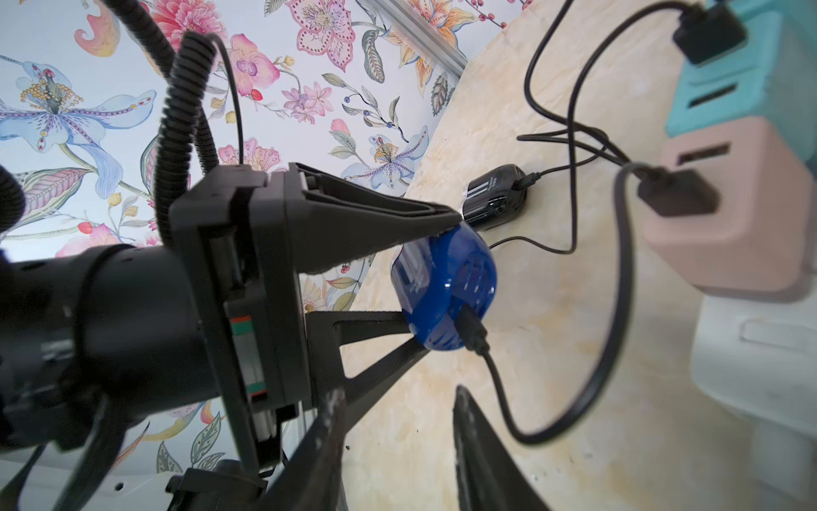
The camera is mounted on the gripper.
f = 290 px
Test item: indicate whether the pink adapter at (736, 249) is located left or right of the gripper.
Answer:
Right
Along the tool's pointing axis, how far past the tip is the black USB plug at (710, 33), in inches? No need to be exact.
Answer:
Roughly 2 in
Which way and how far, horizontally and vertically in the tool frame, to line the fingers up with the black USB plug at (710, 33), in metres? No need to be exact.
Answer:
Right 0.11 m; up 0.10 m
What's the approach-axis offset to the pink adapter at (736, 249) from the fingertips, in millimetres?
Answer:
Roughly 10 mm
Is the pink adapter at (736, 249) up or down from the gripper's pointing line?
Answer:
Up
